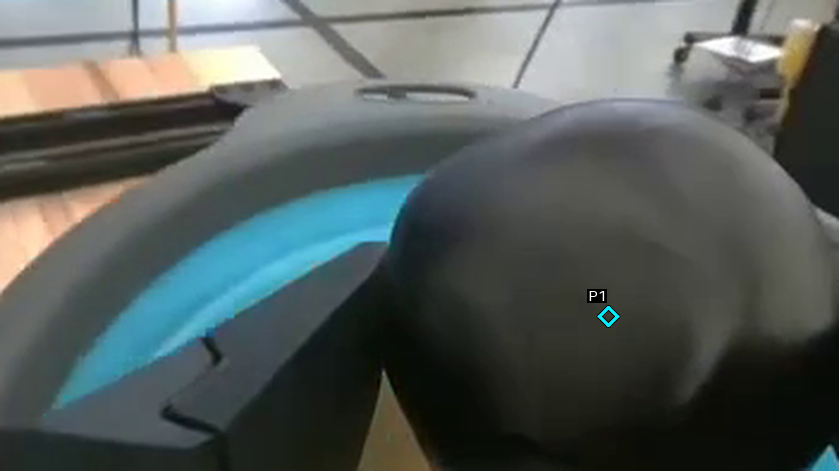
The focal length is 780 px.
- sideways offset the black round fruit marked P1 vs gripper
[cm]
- left: 0.3 cm
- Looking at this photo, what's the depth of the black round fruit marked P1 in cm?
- 7.9 cm
